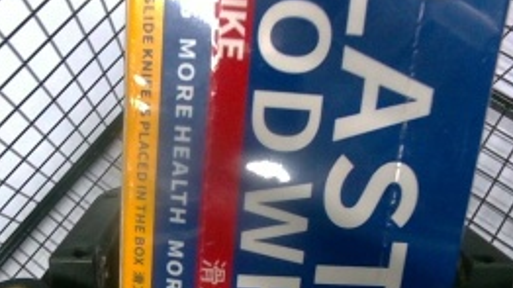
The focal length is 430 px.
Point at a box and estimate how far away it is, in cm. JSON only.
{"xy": [310, 67], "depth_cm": 4.8}
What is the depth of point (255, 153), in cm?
5.1
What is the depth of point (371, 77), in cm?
4.9
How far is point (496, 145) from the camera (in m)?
0.208
